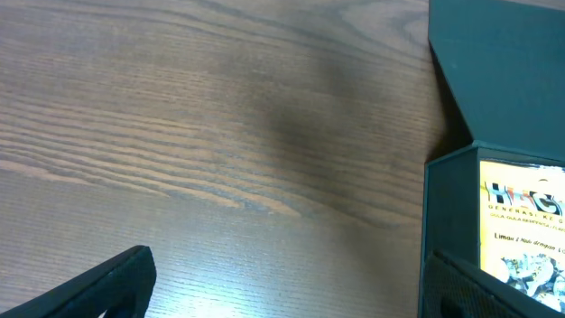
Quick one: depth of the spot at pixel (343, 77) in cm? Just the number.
34.4
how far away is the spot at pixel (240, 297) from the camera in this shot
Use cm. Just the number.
28.3
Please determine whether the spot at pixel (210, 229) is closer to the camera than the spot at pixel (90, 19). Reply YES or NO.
YES
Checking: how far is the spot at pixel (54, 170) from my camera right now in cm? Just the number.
30.1
